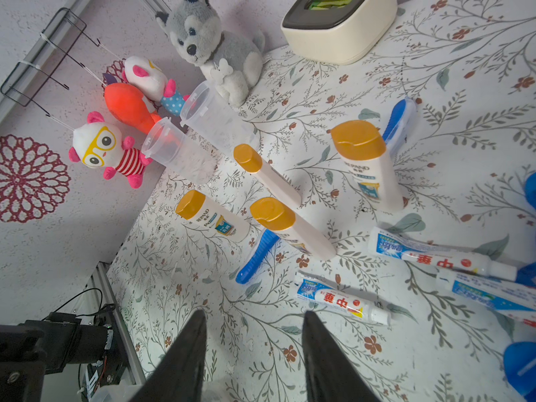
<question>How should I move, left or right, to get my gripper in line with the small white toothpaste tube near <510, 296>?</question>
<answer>Right</answer>
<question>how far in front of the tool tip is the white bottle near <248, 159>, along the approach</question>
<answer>17.9 cm</answer>
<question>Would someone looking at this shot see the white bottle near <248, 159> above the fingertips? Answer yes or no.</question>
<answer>Yes</answer>
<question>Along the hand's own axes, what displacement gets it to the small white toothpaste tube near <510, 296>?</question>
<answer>Right 18.1 cm, down 4.3 cm and forward 5.2 cm</answer>
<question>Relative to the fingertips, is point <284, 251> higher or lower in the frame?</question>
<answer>Higher</answer>
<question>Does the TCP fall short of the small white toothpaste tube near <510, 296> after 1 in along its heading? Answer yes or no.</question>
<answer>Yes</answer>
